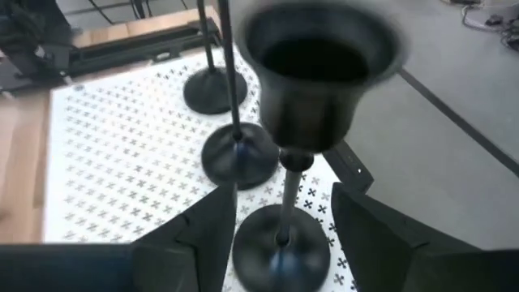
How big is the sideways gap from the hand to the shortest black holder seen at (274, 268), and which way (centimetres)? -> 0.2 cm left
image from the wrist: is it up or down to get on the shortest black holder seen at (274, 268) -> down
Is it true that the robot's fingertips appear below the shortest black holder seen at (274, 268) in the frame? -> no
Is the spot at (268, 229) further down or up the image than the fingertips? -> down
